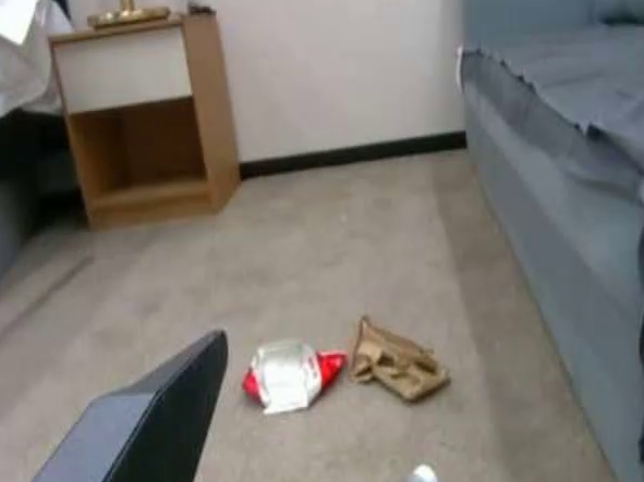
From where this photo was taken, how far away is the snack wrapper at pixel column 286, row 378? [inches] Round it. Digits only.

32

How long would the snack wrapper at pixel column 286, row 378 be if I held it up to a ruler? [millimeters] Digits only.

117

